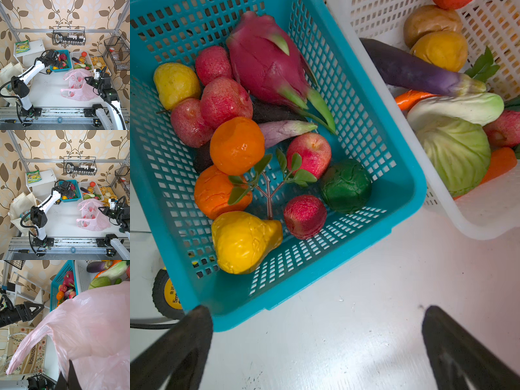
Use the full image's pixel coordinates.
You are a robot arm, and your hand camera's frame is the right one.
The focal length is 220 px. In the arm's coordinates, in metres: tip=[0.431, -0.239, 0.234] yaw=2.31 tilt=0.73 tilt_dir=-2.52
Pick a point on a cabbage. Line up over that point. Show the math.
Cabbage: pixel (456, 152)
Spot straight below the gripper: (303, 285)
Gap right in the picture ≈ 0.179 m
Gap up in the picture ≈ 0.133 m
Picture right, in the arm's axes = (cos(yaw), sin(yaw)) = (cos(2.31), sin(2.31)) = (-0.674, 0.739)
Picture up, in the arm's axes = (-sin(yaw), cos(yaw)) = (-0.739, -0.674)
Move = gap right · picture right + gap up · picture up = 0.179 · (-0.674, 0.739) + 0.133 · (-0.739, -0.674) = (-0.219, 0.043) m
Target = tip + move = (0.431, -0.239) + (-0.219, 0.043) = (0.212, -0.196) m
Distance to move = √((-0.219)² + 0.043²) = 0.223 m
Lined up to begin with (within 0.02 m)? 0.223 ≥ 0.02, so no
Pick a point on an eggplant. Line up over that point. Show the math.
Eggplant: pixel (411, 73)
Spot straight below the gripper: (303, 285)
Gap right in the picture ≈ 0.156 m
Gap up in the picture ≈ 0.261 m
Picture right, in the arm's axes = (cos(yaw), sin(yaw)) = (cos(2.31), sin(2.31)) = (-0.674, 0.739)
Picture up, in the arm's axes = (-sin(yaw), cos(yaw)) = (-0.739, -0.674)
Move = gap right · picture right + gap up · picture up = 0.156 · (-0.674, 0.739) + 0.261 · (-0.739, -0.674) = (-0.298, -0.061) m
Target = tip + move = (0.431, -0.239) + (-0.298, -0.061) = (0.133, -0.300) m
Distance to move = √((-0.298)² + (-0.061)²) = 0.304 m
Lined up to begin with (within 0.02 m)? 0.304 ≥ 0.02, so no
